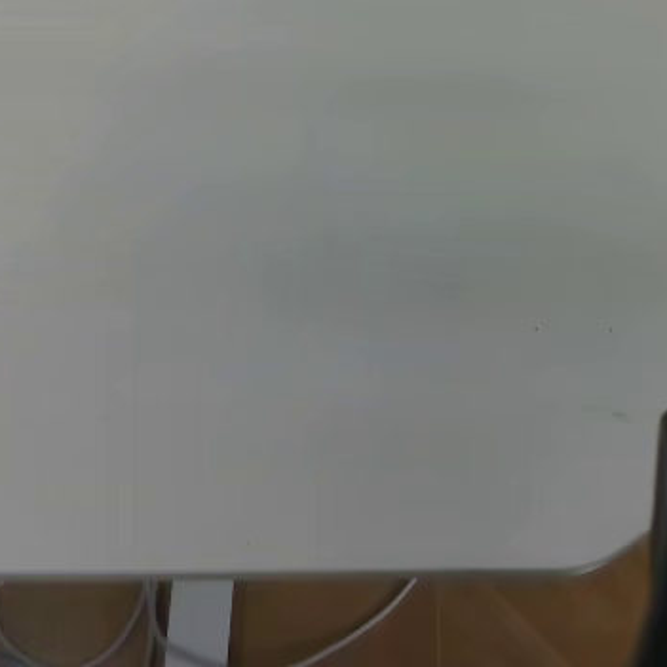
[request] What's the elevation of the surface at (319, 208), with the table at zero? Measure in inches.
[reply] 0.0
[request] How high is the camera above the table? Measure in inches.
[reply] 18.1
